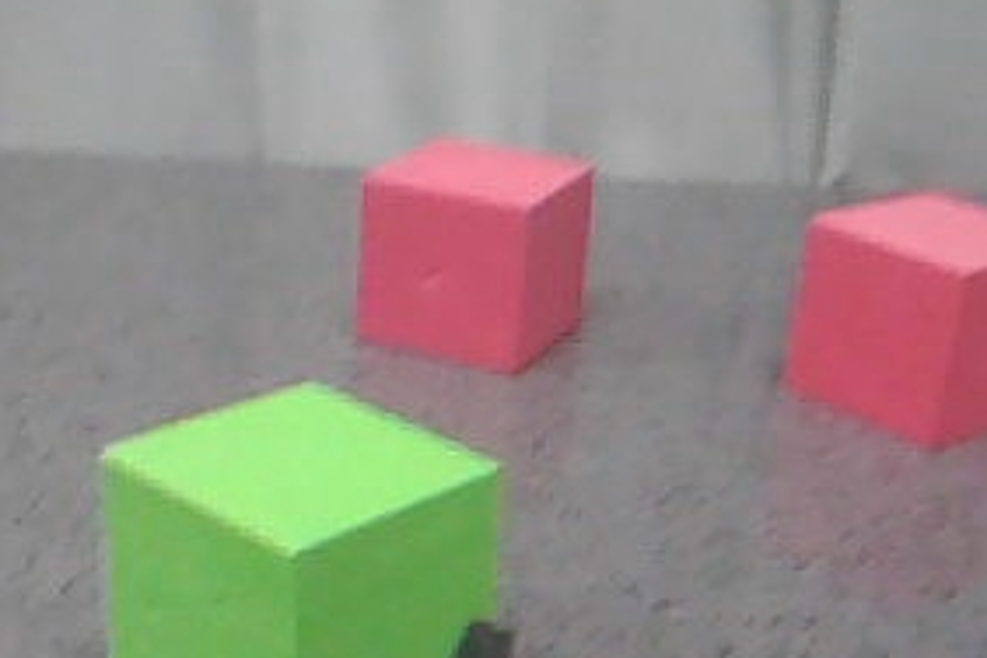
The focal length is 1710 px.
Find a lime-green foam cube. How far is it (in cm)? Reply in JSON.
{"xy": [306, 544], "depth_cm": 32.1}
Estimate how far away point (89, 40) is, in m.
0.762
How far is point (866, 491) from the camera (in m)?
0.499
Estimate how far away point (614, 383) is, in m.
0.564
